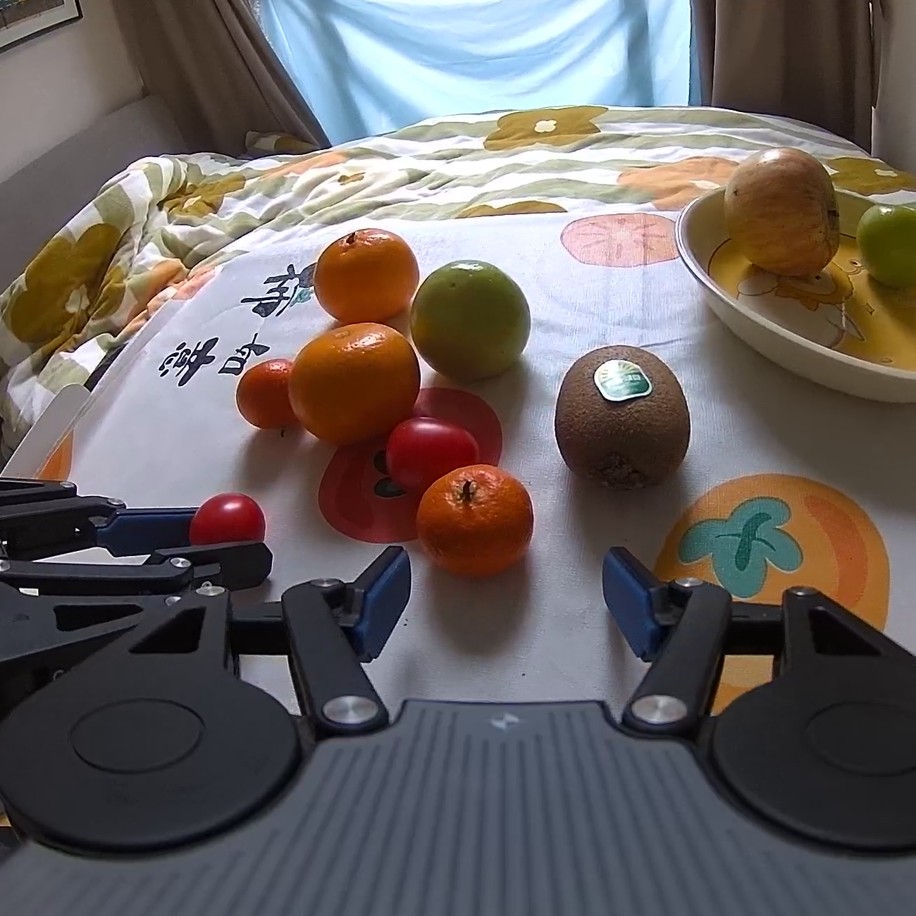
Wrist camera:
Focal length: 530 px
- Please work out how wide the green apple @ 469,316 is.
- Roughly 55 mm.
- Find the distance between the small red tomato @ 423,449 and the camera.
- Roughly 192 mm.
